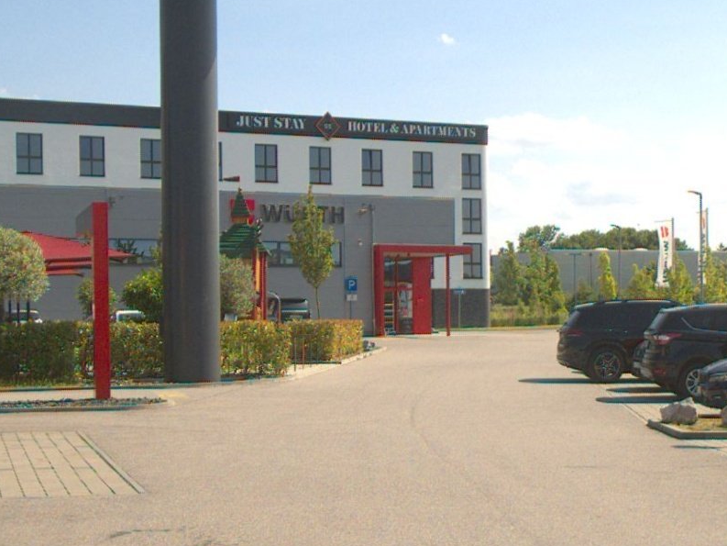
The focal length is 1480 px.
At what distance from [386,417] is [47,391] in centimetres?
895

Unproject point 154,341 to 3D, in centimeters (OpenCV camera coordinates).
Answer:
(-462, 145, 3295)

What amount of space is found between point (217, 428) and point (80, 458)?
14.6 feet

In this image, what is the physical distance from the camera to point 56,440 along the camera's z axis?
19272 millimetres

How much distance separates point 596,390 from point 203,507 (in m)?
18.1

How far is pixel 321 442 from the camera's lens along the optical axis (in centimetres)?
1851

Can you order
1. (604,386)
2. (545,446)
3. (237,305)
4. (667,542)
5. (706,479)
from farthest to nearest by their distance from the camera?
(237,305), (604,386), (545,446), (706,479), (667,542)

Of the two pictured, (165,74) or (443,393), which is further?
(165,74)

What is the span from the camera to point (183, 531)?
10.9m

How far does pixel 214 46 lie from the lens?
31609mm

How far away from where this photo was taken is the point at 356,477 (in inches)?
577

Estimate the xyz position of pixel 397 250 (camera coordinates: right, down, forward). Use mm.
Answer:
(1707, -1079, 74161)

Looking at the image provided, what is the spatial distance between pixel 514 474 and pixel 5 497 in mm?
5018

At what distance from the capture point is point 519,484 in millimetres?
13998

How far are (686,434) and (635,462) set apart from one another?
347 centimetres

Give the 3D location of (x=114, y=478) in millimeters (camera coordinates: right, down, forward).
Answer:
(-2470, 1941, 14716)

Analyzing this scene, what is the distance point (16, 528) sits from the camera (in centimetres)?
1118

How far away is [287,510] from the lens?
39.8ft

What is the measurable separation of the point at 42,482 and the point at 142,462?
1.93 meters

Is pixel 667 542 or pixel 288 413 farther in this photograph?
pixel 288 413

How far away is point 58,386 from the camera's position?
2950 cm

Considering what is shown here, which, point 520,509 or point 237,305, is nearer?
point 520,509

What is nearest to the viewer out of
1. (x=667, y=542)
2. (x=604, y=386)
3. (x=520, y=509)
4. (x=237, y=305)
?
(x=667, y=542)
